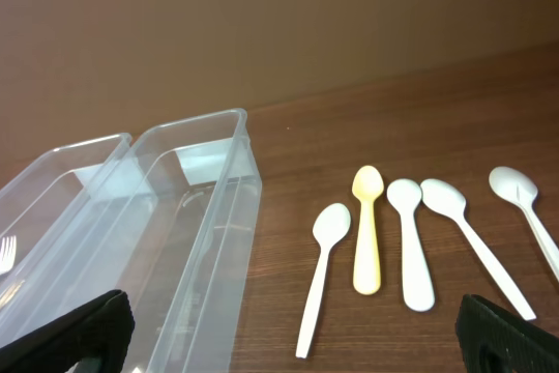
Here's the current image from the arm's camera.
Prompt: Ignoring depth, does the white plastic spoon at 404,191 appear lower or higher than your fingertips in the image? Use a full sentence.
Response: The white plastic spoon at 404,191 is higher in the image.

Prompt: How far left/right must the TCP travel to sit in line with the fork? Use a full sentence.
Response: Centering the tool tip on the fork calls for a sideways translation of 31.0cm to the left.

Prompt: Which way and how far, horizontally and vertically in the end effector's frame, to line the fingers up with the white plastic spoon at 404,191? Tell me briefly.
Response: Move the gripper 11.0cm to the right and 7.6cm down.

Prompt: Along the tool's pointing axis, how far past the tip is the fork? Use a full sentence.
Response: Along the tool axis, the fork sits beyond the tool tip by 22.4cm.

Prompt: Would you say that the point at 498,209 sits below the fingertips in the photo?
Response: No.

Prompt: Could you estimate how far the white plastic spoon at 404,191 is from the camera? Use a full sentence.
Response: By my estimate, the white plastic spoon at 404,191 is 34.2cm from the camera.

